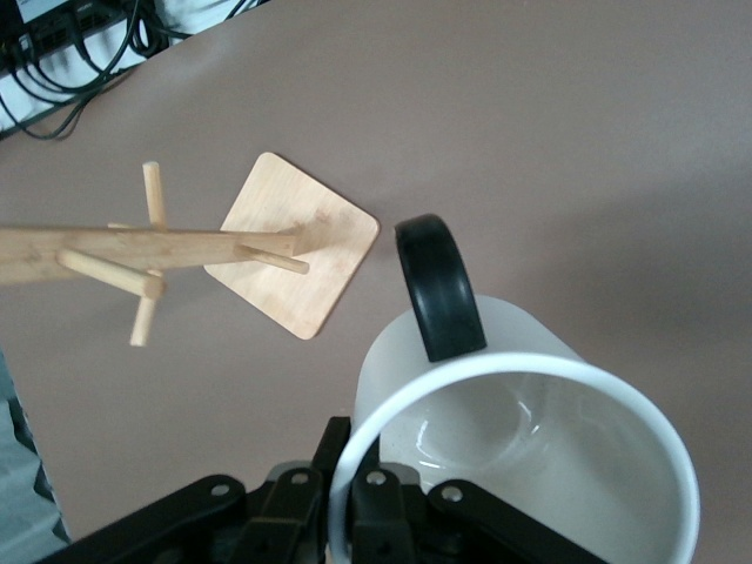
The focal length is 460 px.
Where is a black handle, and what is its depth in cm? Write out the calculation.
Pixel: (442, 299)
Edge pixels: (418, 216), (459, 355)
Apparent size = √((459 - 418)² + (355 - 216)²) = 145 px
Physical size ≈ 3.9 cm
Depth = focal length × physical size / apparent size = 460 × 3.9 / 145 = 12.4 cm
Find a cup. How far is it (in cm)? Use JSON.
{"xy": [502, 410], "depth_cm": 19.5}
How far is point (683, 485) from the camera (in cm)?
11.8
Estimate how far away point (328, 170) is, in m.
0.505
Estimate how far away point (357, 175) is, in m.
0.499
